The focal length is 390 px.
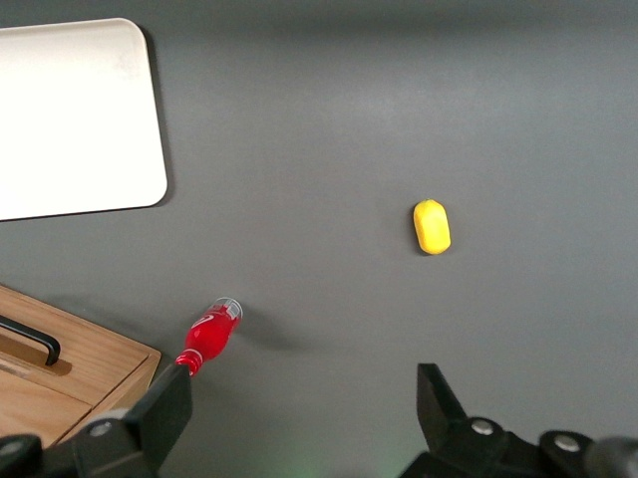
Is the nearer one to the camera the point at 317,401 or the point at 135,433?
the point at 135,433

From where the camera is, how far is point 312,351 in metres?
0.630

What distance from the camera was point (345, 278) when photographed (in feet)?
2.013

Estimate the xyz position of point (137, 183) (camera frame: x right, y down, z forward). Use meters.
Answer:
(-0.284, -0.085, 0.582)

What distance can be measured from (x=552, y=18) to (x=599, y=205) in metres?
0.295

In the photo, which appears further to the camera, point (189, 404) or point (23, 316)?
point (23, 316)

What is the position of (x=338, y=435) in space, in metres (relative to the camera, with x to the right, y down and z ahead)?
(0.026, 0.336, 0.654)

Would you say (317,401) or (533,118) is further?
(317,401)

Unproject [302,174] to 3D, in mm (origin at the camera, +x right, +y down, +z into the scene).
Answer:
(-32, -99, 588)

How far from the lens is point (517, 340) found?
0.636 meters

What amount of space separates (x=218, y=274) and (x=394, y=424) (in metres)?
0.391

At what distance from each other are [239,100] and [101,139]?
0.217 metres

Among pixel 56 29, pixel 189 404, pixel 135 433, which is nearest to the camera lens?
pixel 135 433

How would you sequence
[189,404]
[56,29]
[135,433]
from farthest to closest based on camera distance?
1. [56,29]
2. [189,404]
3. [135,433]

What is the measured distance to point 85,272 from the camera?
603 millimetres

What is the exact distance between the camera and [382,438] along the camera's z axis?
65.7 centimetres

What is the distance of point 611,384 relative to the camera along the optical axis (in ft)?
2.142

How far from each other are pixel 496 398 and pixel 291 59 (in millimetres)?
645

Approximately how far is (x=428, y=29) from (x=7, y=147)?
65.1cm

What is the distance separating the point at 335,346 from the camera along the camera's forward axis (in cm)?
63.0

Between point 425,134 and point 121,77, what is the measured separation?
18.09 inches

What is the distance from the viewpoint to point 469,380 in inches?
25.39

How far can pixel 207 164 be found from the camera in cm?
58.2
